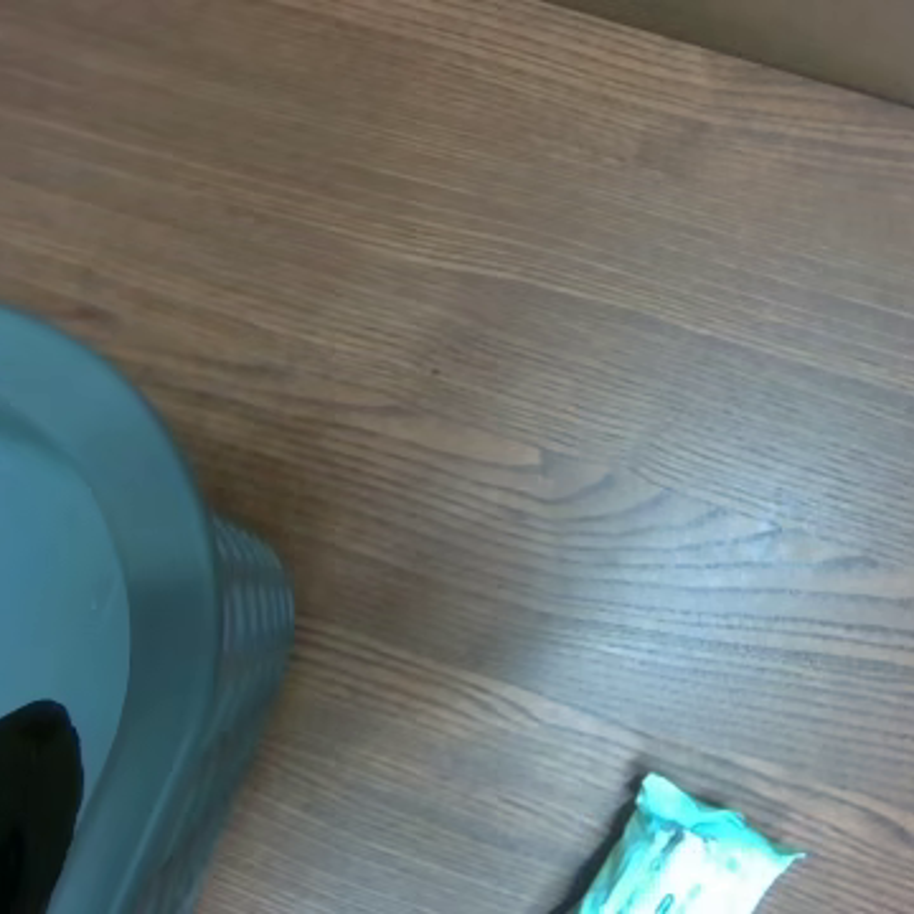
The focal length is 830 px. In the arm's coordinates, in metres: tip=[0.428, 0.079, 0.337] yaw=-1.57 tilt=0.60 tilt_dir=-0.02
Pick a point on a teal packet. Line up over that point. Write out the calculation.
Teal packet: at (691, 864)
Going straight down, the gripper lands at: (486, 618)
Gap right in the image ≈ 0.098 m
Gap up in the image ≈ -0.112 m
Image right, in the arm's axes = (cos(yaw), sin(yaw)) = (cos(-1.57), sin(-1.57)) = (0.001, -1.000)
Image up, in the arm's axes = (-sin(yaw), cos(yaw)) = (1.000, 0.001)
Move = gap right × image right + gap up × image up = 0.098 × (0.001, -1.000) + (-0.112) × (1.000, 0.001) = (-0.112, -0.098) m
New position = tip + move = (0.428, 0.079) + (-0.112, -0.098) = (0.316, -0.019) m
Length of the move = √((-0.112)² + (-0.098)²) = 0.149 m
Lined up before the move (within 0.02 m)? 0.149 ≥ 0.02, so no
